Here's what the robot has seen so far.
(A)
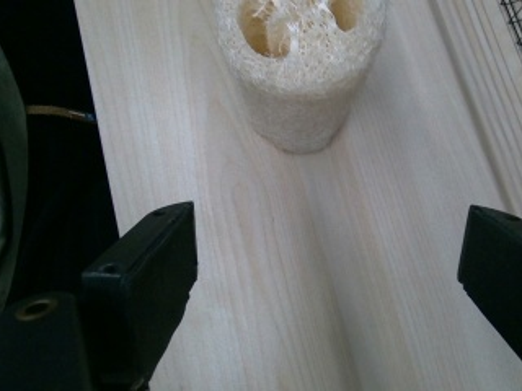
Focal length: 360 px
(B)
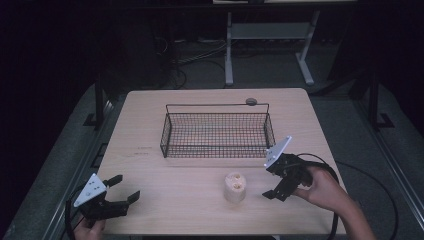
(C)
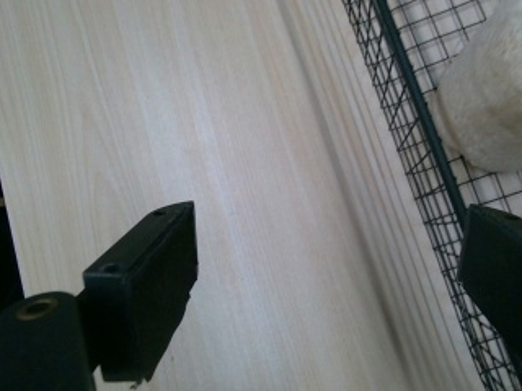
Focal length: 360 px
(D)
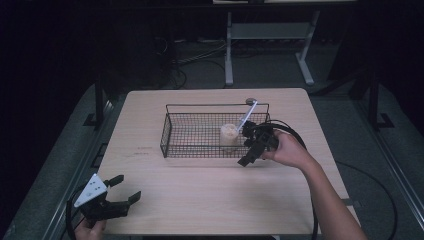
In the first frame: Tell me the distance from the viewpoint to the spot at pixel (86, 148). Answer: 0.334 metres
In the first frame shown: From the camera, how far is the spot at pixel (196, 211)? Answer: 0.201 metres
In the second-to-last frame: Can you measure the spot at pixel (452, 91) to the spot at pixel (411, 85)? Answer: 0.056 metres
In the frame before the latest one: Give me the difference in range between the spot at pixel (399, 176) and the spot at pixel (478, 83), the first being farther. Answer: 0.058 metres
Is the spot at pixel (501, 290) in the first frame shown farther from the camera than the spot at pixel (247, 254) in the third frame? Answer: no
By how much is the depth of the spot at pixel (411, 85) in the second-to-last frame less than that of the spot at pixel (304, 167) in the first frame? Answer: 0.085 metres
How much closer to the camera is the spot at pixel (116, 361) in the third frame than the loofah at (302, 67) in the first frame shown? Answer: 0.055 metres
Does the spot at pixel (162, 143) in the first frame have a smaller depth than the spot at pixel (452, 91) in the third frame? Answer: no
